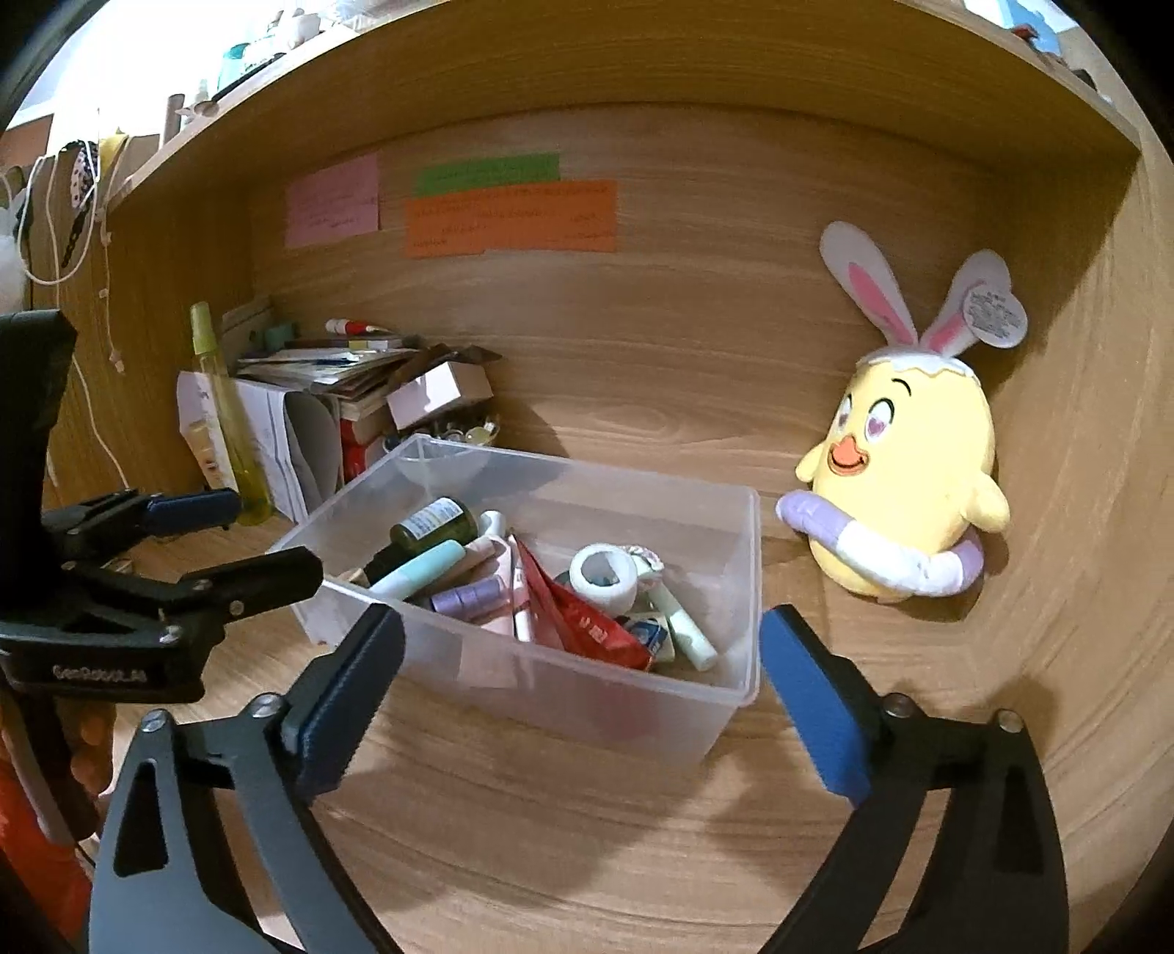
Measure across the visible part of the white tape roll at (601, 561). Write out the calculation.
True span ≈ 4.2 cm
Edge pixels: (574, 555), (635, 597)
Apparent span = √((635 − 574)² + (597 − 555)²) = 74 px
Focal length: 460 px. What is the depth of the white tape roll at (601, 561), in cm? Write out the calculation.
Depth = focal length × true span / apparent span = 460 × 4.2 / 74 = 26.1 cm
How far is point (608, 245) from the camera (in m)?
0.342
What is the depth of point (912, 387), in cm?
22.5
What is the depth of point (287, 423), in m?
0.310
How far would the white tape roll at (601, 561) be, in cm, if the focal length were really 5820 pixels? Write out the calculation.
Depth = focal length × true span / apparent span = 5820 × 4.2 / 74 = 330.3 cm
